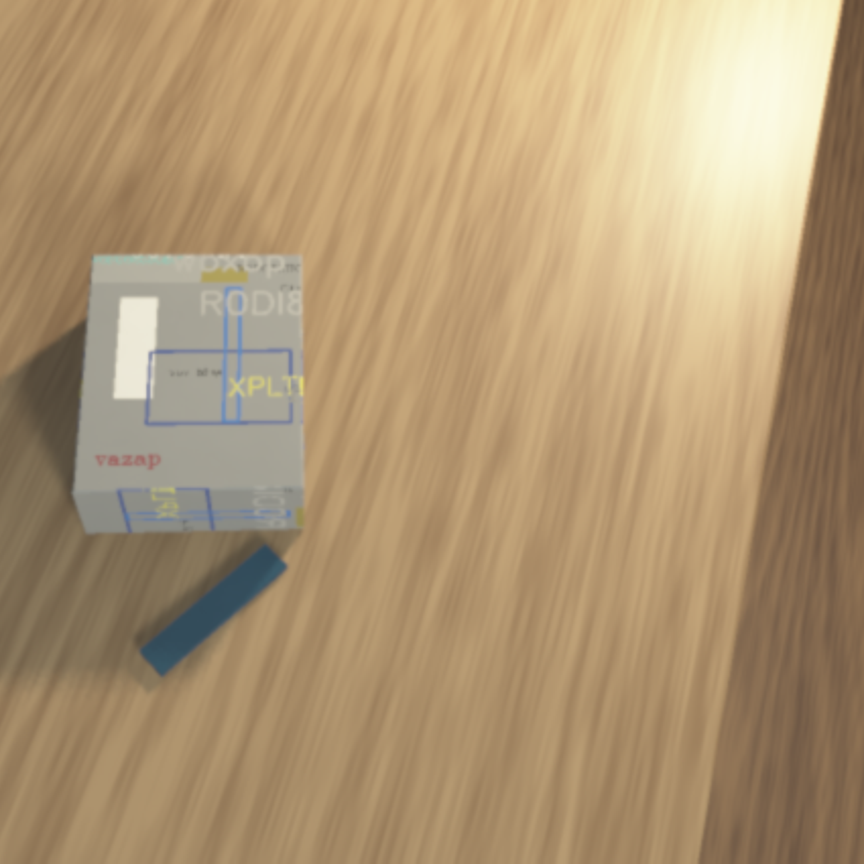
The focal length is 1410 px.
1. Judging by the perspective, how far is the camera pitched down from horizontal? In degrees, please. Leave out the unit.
61
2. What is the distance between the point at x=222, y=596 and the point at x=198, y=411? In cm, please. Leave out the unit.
8
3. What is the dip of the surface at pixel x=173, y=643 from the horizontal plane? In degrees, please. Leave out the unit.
1
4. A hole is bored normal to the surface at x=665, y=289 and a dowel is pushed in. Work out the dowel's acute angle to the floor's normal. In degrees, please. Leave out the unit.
0
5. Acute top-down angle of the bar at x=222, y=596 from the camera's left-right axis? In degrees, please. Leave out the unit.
45
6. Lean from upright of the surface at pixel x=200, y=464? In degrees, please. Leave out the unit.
90
